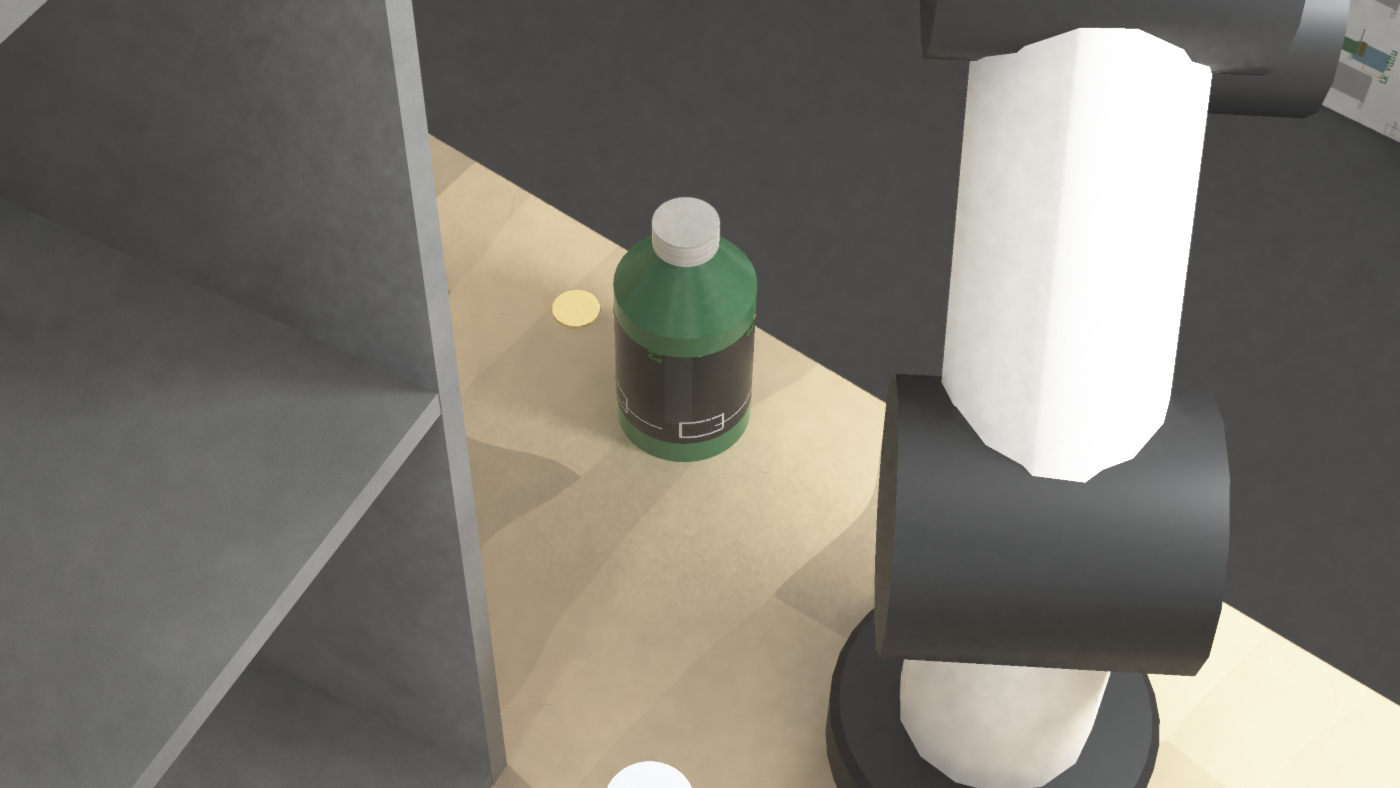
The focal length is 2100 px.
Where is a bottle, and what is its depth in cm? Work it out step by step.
Pixel: (684, 336)
Edges: (614, 329), (754, 329)
Size in the image = 754 - 614 = 140 px
True size ≈ 6.4 cm
Depth = focal length · true size / size in the image = 2100 · 6.4 / 140 = 96.0 cm
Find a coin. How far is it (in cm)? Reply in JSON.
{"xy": [576, 309], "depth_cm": 107.2}
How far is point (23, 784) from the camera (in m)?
0.602
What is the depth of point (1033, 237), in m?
0.712
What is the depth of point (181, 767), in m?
0.900
